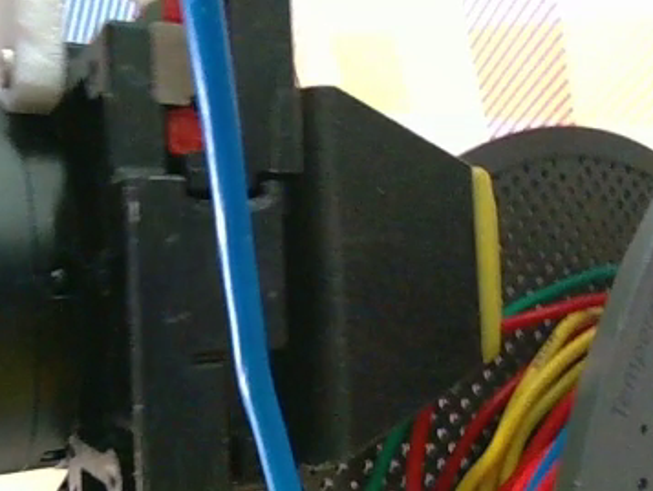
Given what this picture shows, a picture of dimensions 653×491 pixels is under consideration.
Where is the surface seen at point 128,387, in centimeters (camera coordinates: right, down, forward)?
(-2.0, 1.4, 7.0)

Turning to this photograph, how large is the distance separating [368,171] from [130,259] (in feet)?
0.16

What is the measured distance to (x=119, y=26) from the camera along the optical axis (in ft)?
0.25

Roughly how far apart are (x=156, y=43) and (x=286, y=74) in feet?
0.05

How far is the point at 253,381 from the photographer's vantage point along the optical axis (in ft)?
0.22

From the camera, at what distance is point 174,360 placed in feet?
0.23

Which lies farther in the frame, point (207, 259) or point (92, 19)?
point (92, 19)

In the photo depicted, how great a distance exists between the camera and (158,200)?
0.236 ft

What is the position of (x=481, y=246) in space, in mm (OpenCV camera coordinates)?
(27, 0, 129)

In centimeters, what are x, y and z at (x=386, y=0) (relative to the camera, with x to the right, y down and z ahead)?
(5.3, -21.9, 66.6)

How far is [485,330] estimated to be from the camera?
0.418ft

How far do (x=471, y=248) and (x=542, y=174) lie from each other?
0.192 feet

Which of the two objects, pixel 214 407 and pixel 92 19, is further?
pixel 92 19

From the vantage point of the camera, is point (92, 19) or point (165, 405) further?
point (92, 19)

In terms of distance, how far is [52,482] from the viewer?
0.56 metres

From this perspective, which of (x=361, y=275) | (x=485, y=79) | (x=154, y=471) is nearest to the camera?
(x=154, y=471)

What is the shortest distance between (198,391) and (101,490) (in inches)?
1.06

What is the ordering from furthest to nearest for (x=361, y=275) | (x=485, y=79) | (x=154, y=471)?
1. (x=485, y=79)
2. (x=361, y=275)
3. (x=154, y=471)

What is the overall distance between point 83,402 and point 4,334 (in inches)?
0.54

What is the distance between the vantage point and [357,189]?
0.11m

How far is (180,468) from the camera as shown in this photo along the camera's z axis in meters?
0.07

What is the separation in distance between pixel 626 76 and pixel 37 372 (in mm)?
549

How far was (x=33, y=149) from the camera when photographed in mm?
91
